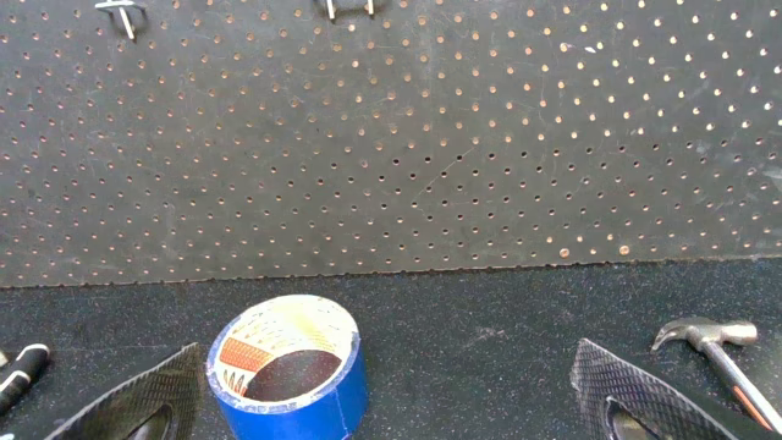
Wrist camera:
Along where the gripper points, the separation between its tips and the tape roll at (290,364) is 14 cm.
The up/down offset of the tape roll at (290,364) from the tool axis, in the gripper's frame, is 16 cm down.
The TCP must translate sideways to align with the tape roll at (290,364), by 8 cm left.
